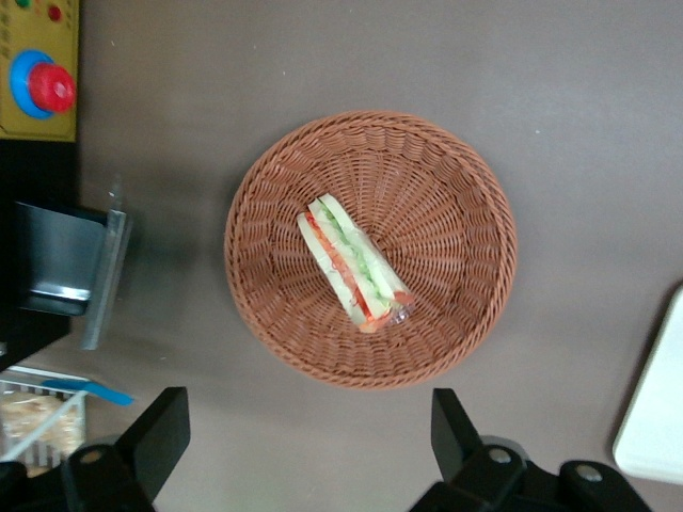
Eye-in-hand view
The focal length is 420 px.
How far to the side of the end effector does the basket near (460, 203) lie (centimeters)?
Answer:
13.5 right
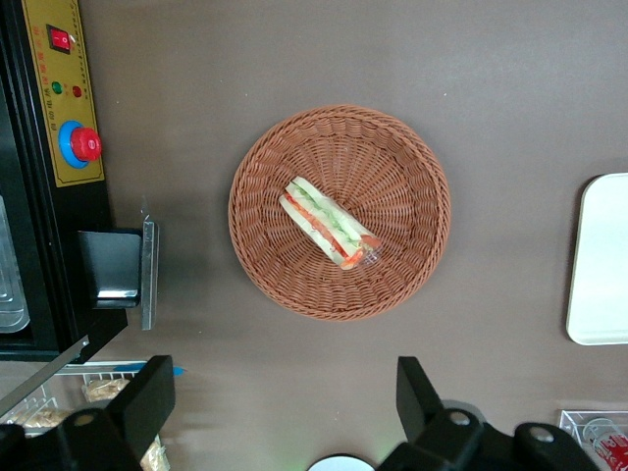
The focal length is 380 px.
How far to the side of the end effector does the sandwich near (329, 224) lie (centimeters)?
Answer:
2.9 right
